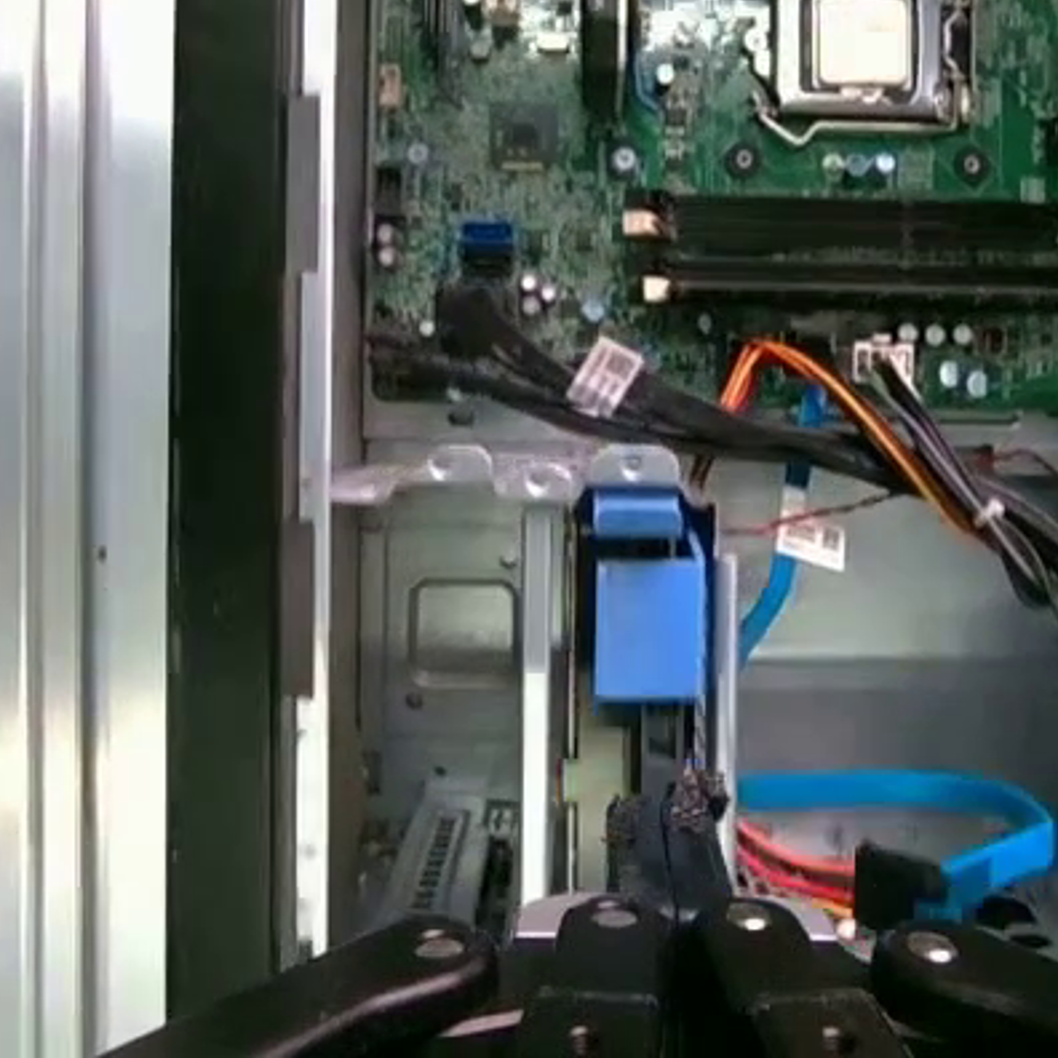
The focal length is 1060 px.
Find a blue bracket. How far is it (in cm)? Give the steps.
Position in the image: (647, 597)
Opposite edges: (649, 489), (653, 700)
Size in the image = sqrt((653 - 649)^2 + (700 - 489)^2) = 211 px
True size: about 4.0 cm
Depth = focal length * true size / size in the image = 1060 * 4.0 / 211 = 20.1 cm
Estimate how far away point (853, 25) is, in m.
0.339
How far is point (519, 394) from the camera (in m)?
0.283
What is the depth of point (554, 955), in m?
0.107
